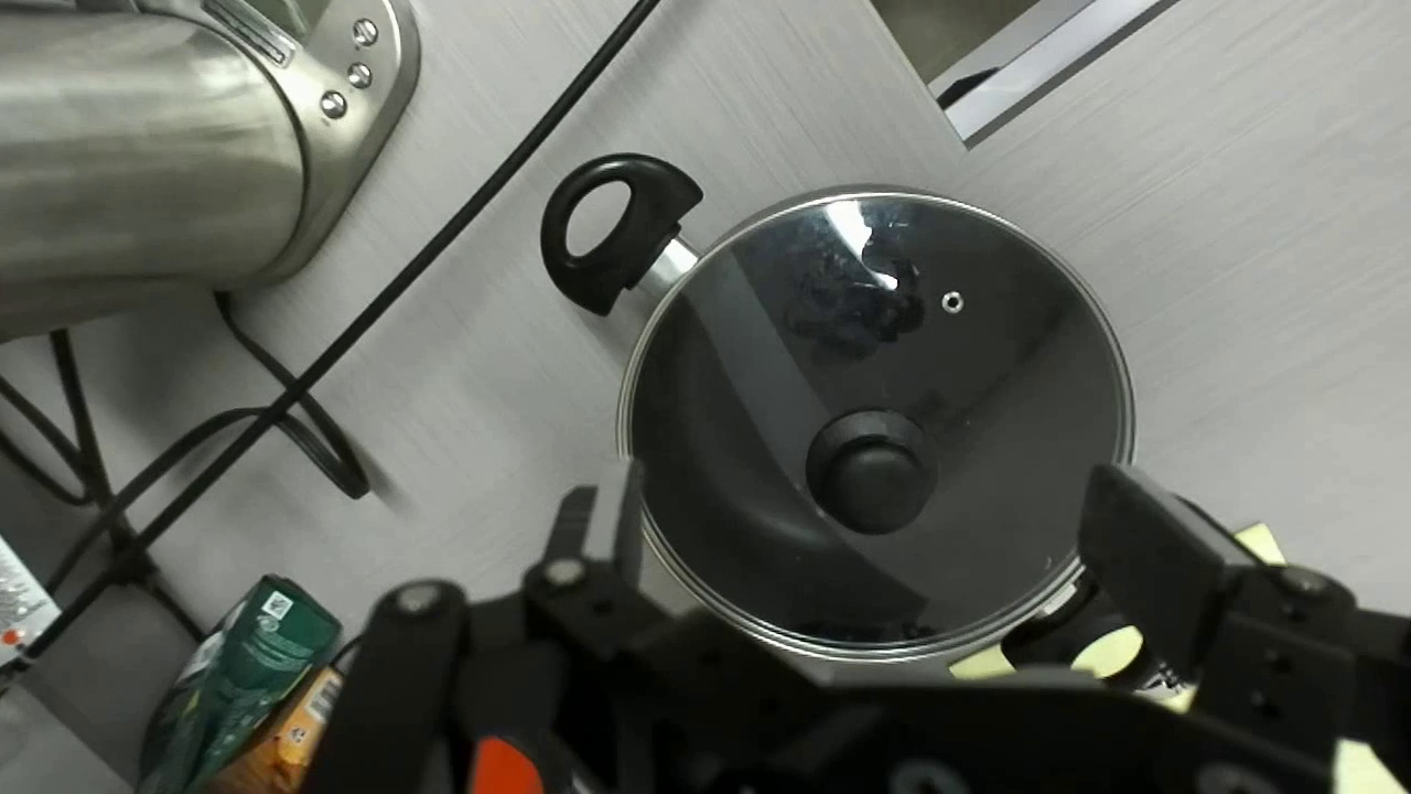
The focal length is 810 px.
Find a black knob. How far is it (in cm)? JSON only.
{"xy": [869, 453], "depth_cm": 35.6}
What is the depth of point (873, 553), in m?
0.452
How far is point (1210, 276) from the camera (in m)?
0.456
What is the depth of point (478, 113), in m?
0.479
